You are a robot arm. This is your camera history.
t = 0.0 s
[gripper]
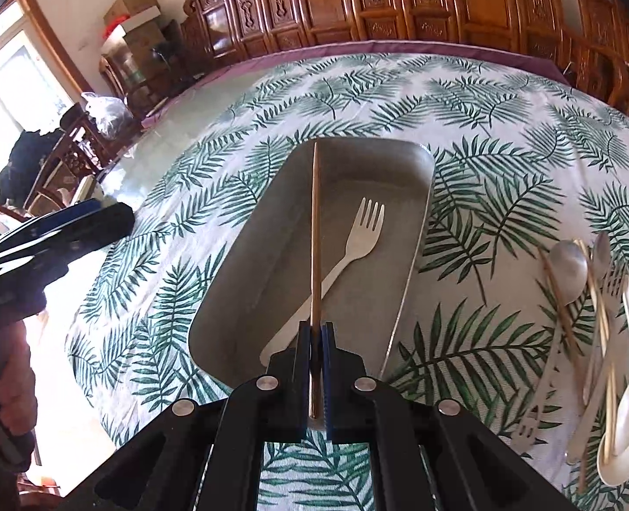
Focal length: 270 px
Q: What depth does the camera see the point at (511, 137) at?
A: 0.237 meters
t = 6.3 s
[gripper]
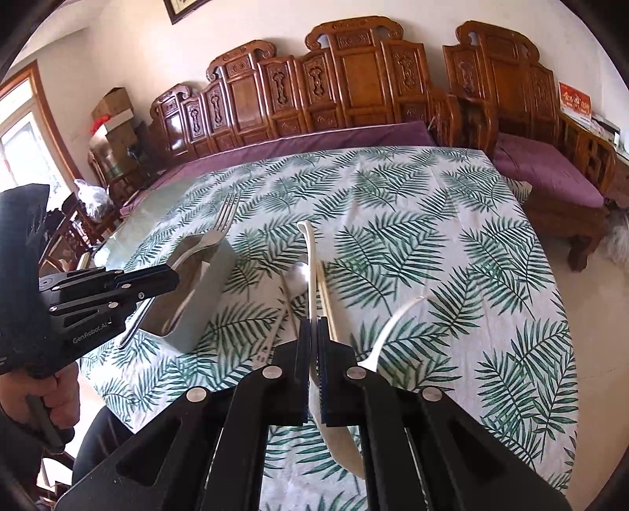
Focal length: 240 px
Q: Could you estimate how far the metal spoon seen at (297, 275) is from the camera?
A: 0.365 meters
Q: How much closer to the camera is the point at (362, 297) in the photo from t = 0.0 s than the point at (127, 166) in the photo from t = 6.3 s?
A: 1.230 meters
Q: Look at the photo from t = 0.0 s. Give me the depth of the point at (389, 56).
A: 0.440 meters
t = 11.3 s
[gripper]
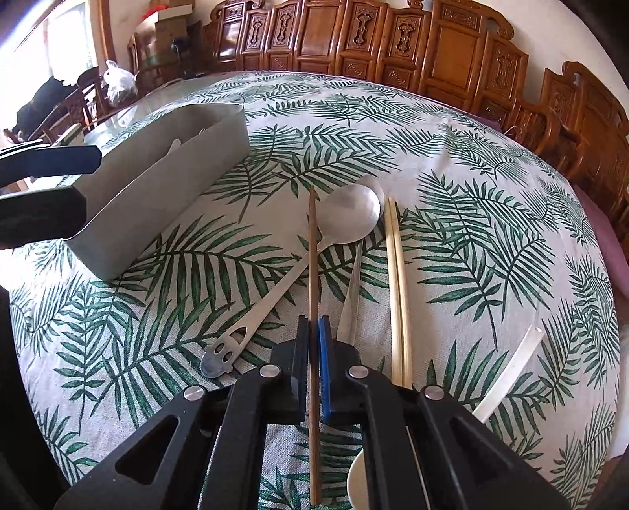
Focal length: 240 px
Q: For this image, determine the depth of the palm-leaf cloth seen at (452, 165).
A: 0.240 meters
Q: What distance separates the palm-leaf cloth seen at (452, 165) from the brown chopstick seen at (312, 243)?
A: 0.216 meters
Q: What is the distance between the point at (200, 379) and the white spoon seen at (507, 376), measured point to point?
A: 0.186 meters
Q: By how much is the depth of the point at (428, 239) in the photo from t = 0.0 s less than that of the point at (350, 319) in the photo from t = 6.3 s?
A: 0.091 meters
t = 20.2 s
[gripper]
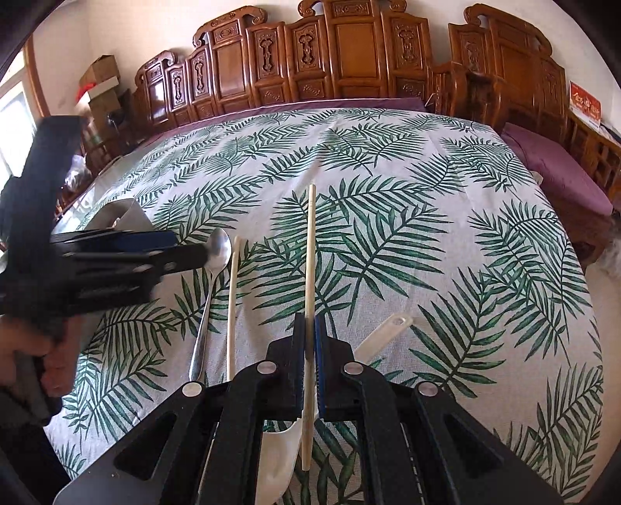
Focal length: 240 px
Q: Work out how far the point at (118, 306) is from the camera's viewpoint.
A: 0.092 meters
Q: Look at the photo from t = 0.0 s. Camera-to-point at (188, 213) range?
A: 0.317 meters
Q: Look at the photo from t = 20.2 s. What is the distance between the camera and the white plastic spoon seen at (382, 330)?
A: 0.152 meters
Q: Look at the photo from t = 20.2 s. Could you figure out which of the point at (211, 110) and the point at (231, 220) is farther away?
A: the point at (211, 110)
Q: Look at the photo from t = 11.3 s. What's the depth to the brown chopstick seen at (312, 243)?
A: 0.156 meters
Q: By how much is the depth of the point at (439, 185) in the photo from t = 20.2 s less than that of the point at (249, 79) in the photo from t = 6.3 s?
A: 0.862 meters
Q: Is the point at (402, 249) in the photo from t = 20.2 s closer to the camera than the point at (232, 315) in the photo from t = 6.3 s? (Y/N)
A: Y
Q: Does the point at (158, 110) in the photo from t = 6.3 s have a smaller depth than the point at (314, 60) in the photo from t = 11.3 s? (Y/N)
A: N
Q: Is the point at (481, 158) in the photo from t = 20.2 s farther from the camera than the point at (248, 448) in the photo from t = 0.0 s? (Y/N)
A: Y
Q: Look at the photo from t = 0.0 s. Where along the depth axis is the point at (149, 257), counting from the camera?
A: 0.302 meters
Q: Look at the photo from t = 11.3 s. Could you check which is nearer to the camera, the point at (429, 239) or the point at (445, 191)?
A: the point at (429, 239)
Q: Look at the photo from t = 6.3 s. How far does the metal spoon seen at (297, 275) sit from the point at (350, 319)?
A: 0.112 meters
